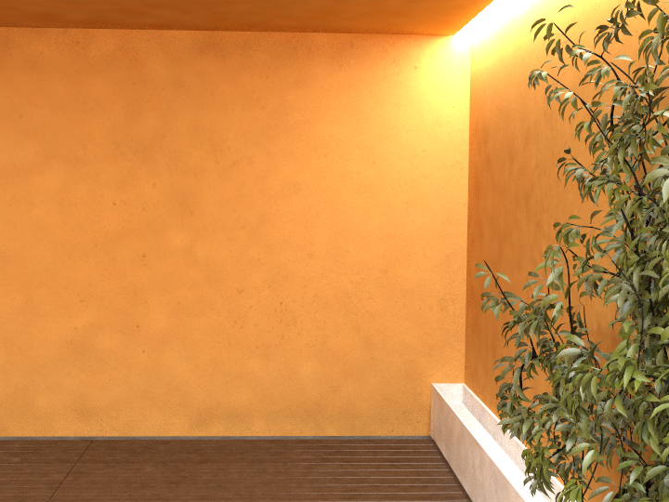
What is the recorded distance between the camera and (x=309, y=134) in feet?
19.9

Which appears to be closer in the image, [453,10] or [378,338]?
[453,10]

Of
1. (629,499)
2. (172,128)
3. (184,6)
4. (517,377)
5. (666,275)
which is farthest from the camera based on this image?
(172,128)

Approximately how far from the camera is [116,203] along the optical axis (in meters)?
6.01

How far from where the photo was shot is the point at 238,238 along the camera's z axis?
6.09m

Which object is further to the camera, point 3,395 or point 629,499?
point 3,395

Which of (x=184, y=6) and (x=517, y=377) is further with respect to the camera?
(x=184, y=6)

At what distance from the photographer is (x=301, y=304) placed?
20.2 ft

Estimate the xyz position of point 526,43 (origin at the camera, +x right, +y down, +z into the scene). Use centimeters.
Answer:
(110, -119, 474)

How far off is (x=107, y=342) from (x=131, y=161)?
1352 mm

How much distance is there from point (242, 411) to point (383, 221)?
177 centimetres

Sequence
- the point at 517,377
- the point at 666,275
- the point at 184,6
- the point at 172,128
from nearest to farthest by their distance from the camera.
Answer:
the point at 666,275 → the point at 517,377 → the point at 184,6 → the point at 172,128

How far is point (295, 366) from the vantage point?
619 cm

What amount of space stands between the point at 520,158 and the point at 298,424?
2.67 meters

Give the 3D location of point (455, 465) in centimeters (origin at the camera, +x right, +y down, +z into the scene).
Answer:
(79, 139, 542)

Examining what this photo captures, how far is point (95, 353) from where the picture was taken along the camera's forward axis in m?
6.08

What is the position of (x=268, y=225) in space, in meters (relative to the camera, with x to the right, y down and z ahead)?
(-0.49, -0.19, 6.09)

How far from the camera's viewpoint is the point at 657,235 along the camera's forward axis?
7.84ft

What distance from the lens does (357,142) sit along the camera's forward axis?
240 inches

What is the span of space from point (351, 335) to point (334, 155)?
1345 millimetres

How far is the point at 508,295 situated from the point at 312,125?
9.60 ft

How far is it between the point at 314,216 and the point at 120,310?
160 cm

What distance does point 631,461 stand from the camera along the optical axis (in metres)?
2.54
